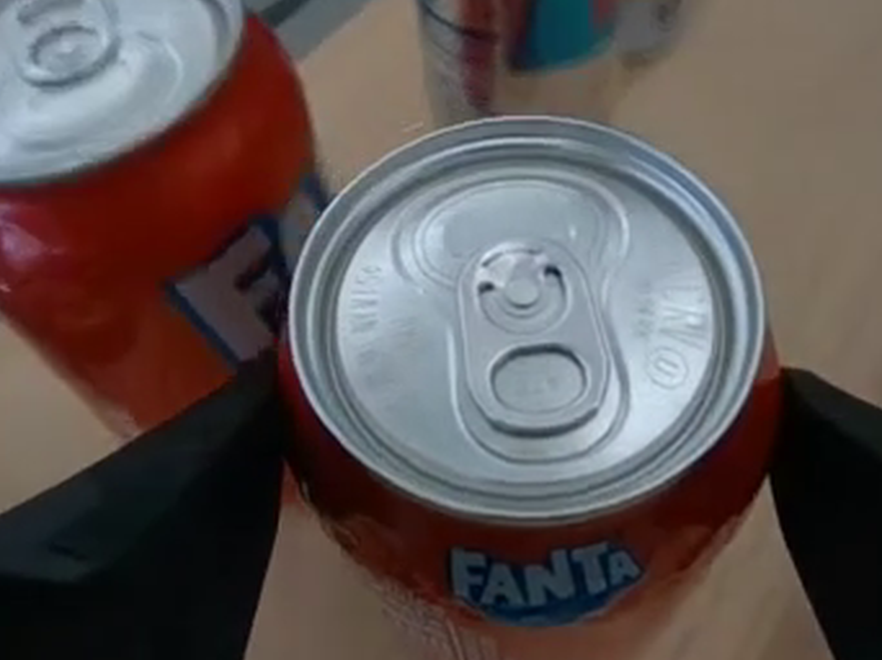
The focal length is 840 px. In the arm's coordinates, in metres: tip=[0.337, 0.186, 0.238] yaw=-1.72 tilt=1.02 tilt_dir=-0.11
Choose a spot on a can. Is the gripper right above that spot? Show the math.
Can: at (524, 328)
Spot straight below the gripper: (547, 419)
Offset right in the picture ≈ -0.002 m
Offset up in the picture ≈ 0.000 m
Picture right, in the arm's axes = (cos(yaw), sin(yaw)) = (cos(-1.72), sin(-1.72)) = (-0.149, -0.989)
Picture up, in the arm's axes = (-sin(yaw), cos(yaw)) = (0.989, -0.149)
Move = offset right * picture right + offset up * picture up = -0.002 * (-0.149, -0.989) + 0.000 * (0.989, -0.149) = (0.000, 0.002) m
New position = tip + move = (0.337, 0.186) + (0.000, 0.002) = (0.337, 0.188) m
Distance to move = sqrt(0.000^2 + 0.002^2) = 0.002 m
Lined up (within 0.02 m)? 0.002 < 0.02, so yes
